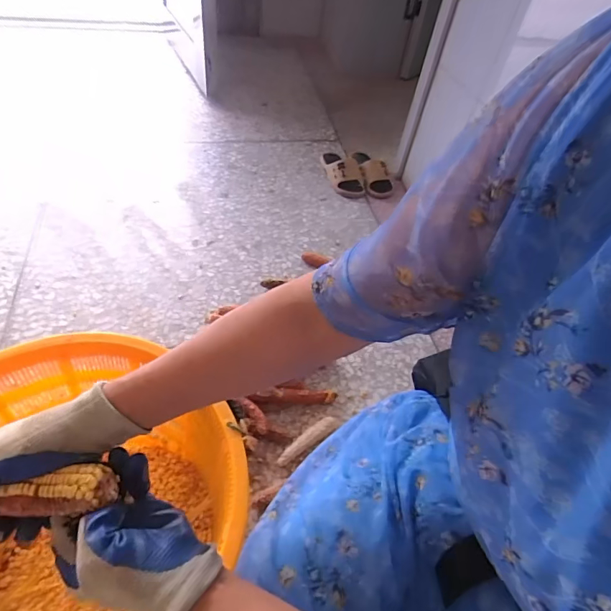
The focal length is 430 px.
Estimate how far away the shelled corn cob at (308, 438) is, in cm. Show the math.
Edge pixels: (278, 465), (335, 417)
Physical span across the line of sight ~ 15.8 cm
Span in the image = sqrt((335 - 278)**2 + (465 - 417)**2) = 75 px
Depth = focal length * physical span / span in the image = 430 * 15.8 / 75 = 90.6 cm
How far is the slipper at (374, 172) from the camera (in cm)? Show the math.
Edge pixels: (364, 152), (384, 198)
Physical span across the line of sight ~ 18.4 cm
Span in the image = sqrt((384 - 364)**2 + (198 - 152)**2) = 50 px
Depth = focal length * physical span / span in the image = 430 * 18.4 / 50 = 158.2 cm
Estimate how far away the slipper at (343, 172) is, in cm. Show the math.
Edge pixels: (335, 152), (352, 198)
Physical span across the line of sight ~ 18.0 cm
Span in the image = sqrt((352 - 335)**2 + (198 - 152)**2) = 49 px
Depth = focal length * physical span / span in the image = 430 * 18.0 / 49 = 158.0 cm
